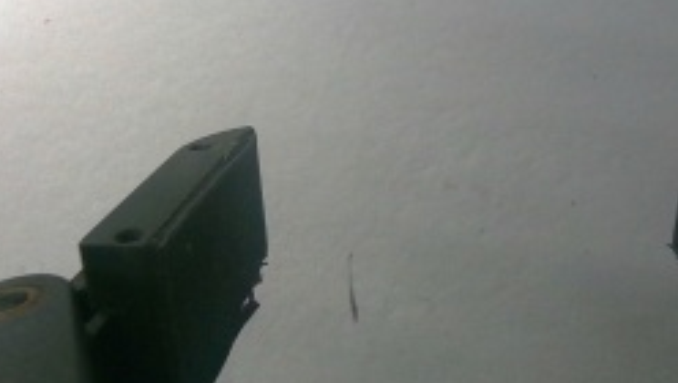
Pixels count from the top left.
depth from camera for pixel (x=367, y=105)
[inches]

I'd estimate 5.9 inches.

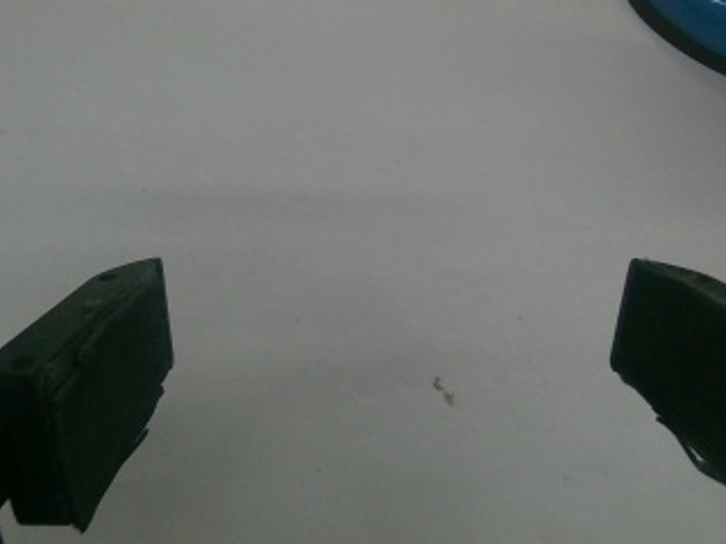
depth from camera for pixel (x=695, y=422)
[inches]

I'd estimate 3.2 inches.

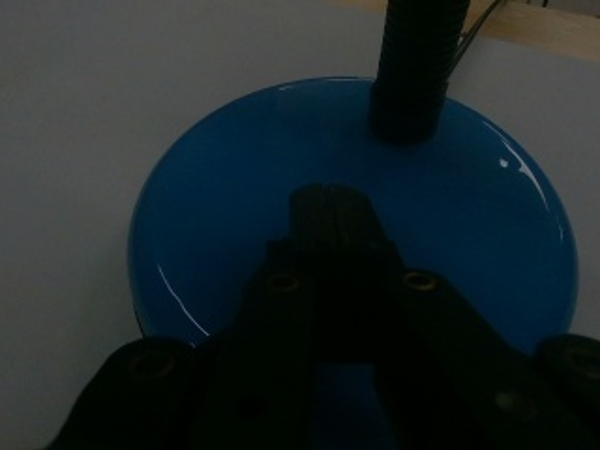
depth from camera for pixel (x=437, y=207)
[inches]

I'd estimate 4.9 inches.

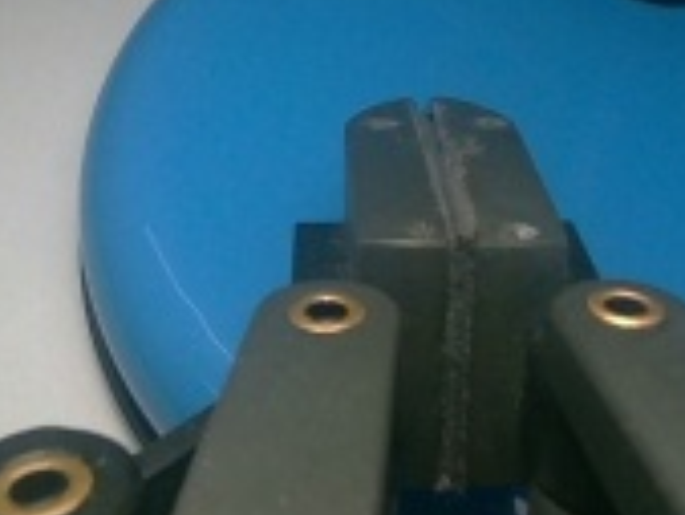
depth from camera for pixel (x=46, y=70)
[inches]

I'd estimate 6.5 inches.

